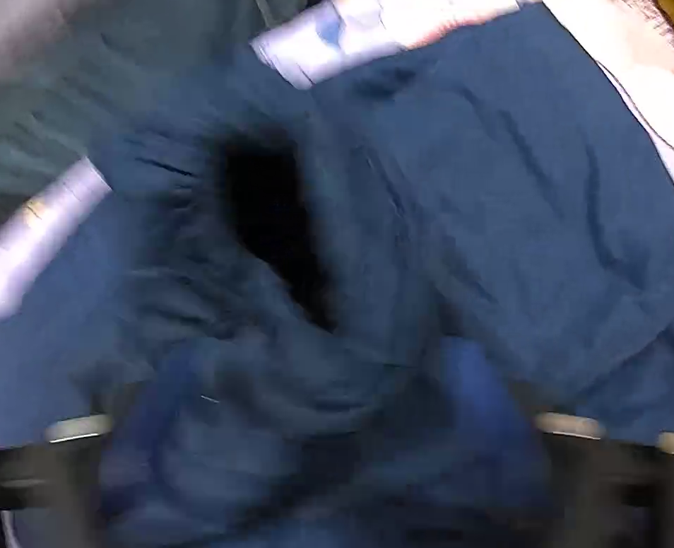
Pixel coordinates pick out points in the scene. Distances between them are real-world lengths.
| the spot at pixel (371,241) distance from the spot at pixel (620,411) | 19.4 centimetres. |
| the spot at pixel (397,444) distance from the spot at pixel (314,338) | 7.9 centimetres. |
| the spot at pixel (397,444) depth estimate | 23.0 centimetres. |
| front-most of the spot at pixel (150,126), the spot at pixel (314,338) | The spot at pixel (314,338). |
